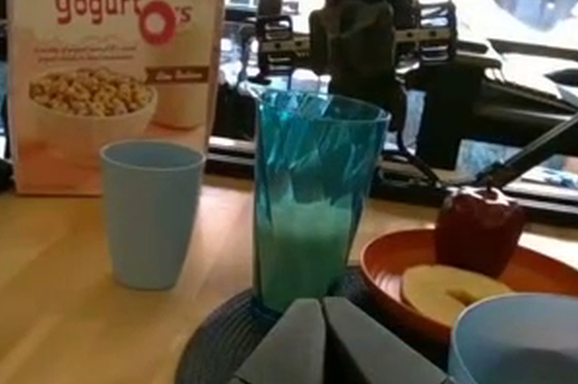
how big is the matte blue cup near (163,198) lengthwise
about 11.7 centimeters

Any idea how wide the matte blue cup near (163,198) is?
about 6.7 centimeters

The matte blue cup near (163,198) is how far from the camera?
about 46.3 centimeters

